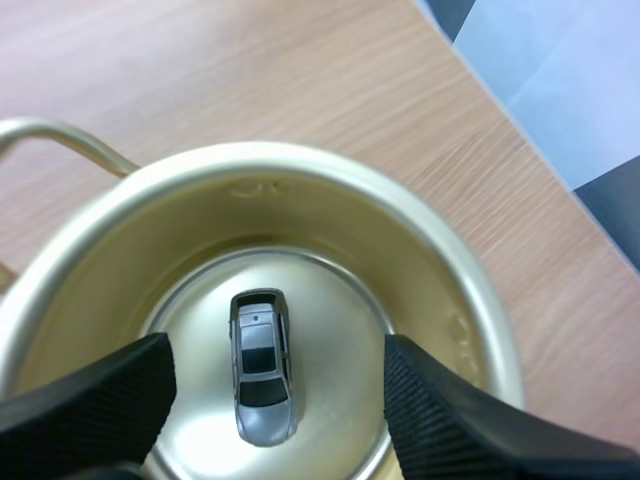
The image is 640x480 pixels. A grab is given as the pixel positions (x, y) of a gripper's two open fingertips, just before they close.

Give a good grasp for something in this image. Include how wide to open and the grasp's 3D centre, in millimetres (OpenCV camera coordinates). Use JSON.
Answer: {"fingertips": [[212, 369], [314, 358]], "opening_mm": 46, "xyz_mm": [-26, 54, 176]}

